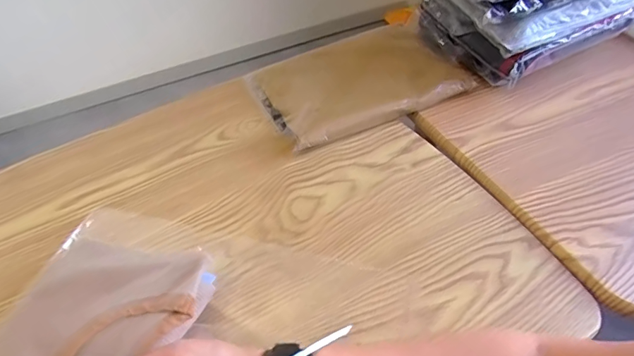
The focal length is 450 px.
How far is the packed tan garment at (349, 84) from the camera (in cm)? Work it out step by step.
Opposite edges: (247, 76), (479, 84)
Real size ≈ 34.7 cm
Apparent size = sqrt((479 - 247)^2 + (84 - 76)^2) = 232 px
Depth = focal length * real size / apparent size = 450 * 34.7 / 232 = 67.3 cm
